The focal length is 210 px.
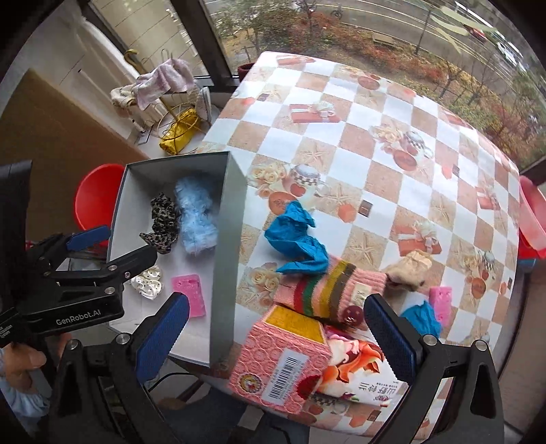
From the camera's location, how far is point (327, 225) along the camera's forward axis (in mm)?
325

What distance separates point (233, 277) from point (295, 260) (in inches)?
3.80

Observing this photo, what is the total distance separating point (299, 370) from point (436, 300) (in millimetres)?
262

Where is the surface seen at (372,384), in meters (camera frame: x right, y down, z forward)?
(0.133, 0.206, 0.211)

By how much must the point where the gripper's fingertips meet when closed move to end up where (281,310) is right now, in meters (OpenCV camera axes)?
(0.007, 0.065, 0.135)

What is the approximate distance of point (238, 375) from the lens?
16.2 cm

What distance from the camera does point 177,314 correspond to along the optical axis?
0.10 meters

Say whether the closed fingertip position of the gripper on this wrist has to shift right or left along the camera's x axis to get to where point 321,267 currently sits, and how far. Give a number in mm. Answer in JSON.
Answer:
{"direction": "right", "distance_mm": 58}

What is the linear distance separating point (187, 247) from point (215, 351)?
159mm

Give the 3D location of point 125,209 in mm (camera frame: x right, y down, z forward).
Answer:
(-261, -42, 298)

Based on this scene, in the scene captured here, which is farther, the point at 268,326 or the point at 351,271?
the point at 351,271

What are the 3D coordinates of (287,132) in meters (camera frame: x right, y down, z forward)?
(0.023, -0.188, 0.362)

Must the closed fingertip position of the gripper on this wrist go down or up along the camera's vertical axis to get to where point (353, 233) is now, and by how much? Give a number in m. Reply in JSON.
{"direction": "up", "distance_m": 0.037}

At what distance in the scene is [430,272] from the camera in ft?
0.94

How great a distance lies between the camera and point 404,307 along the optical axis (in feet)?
0.93

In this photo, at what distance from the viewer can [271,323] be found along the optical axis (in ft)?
0.63

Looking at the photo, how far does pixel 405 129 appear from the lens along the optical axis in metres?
0.33

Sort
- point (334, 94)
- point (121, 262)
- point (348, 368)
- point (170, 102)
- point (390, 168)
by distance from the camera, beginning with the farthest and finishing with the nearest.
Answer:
point (170, 102), point (334, 94), point (390, 168), point (348, 368), point (121, 262)

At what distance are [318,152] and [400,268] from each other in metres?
0.23

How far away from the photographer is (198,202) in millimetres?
317

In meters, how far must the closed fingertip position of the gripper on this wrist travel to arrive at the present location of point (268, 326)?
0.07

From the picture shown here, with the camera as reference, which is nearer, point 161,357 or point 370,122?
point 161,357

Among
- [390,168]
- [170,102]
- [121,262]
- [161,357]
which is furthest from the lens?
[170,102]

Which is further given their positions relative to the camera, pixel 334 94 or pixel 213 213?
pixel 334 94

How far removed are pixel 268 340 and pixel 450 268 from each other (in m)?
0.34

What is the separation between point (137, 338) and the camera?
66 mm

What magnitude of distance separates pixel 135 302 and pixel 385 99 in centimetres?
65.7
